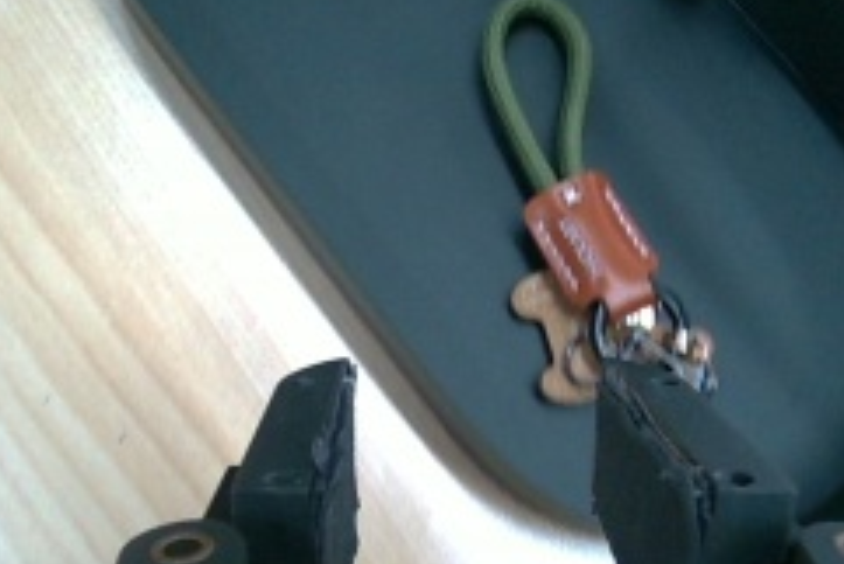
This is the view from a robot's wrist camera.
Question: Would you say the orange tag seen at (600, 257) is narrower than 1 centimeter? Return a boolean.
Answer: false

Question: where is the keychain seen at (611, 317) relative to the orange tag seen at (600, 257) in camera left/right, up/down, forward/back terms?
Answer: right 0.3 centimeters, down 1.6 centimeters and forward 0.1 centimeters

Question: In this image, would the keychain seen at (611, 317) be right or left of the dark oval tray seen at (775, 141)?
Answer: left

Question: Moving the orange tag seen at (600, 257) toward the dark oval tray seen at (775, 141): up or down, as seen in the picture?
Answer: up

